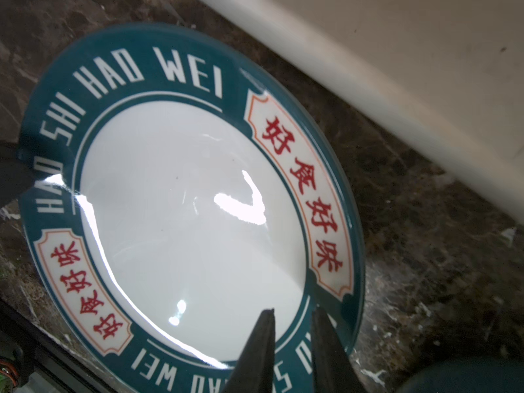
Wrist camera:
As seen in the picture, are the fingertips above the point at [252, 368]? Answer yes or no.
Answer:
yes
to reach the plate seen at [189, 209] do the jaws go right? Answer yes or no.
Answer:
no
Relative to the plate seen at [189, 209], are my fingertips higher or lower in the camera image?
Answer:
lower
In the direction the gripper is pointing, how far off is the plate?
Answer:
4.4cm
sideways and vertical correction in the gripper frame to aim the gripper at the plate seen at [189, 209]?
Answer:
left by 5.6cm, up by 2.6cm
